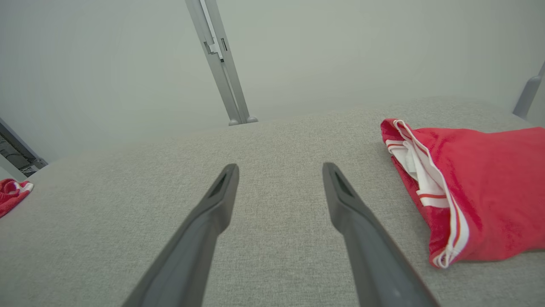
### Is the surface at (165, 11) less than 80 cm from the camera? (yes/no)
yes

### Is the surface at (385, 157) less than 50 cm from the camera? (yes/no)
yes

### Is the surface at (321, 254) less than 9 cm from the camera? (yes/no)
no

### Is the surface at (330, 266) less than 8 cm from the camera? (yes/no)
no

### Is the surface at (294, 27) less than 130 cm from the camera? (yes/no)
yes

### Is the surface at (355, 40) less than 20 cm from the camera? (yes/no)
no

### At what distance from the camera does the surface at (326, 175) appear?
approximately 10.2 cm

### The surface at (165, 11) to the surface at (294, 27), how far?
approximately 36.5 cm

